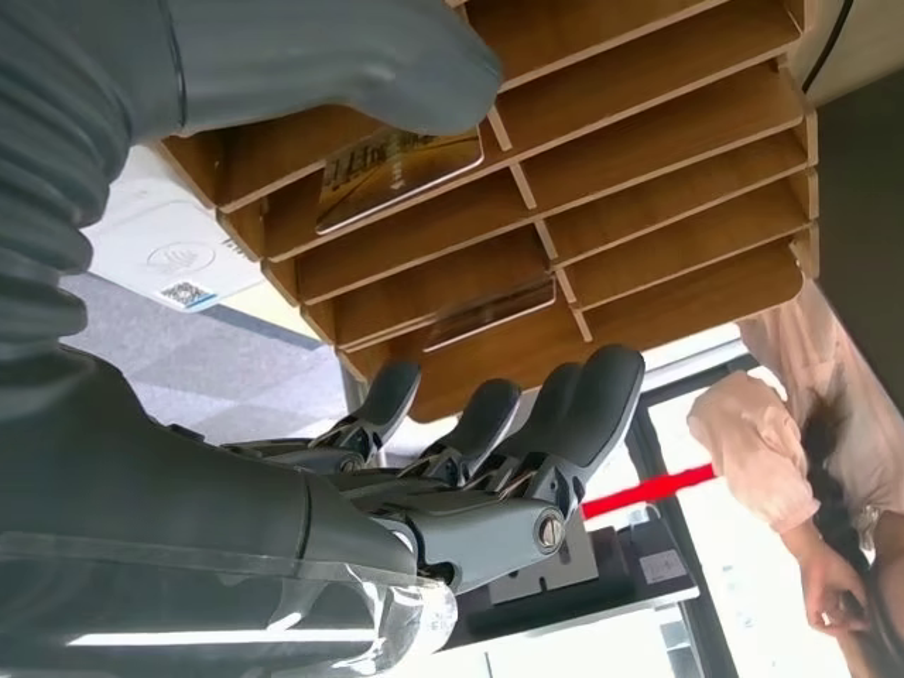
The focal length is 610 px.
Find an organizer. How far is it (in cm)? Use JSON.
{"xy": [636, 198], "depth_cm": 23.4}
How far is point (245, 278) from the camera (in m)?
0.336
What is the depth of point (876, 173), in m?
0.297
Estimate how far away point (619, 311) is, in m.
0.278
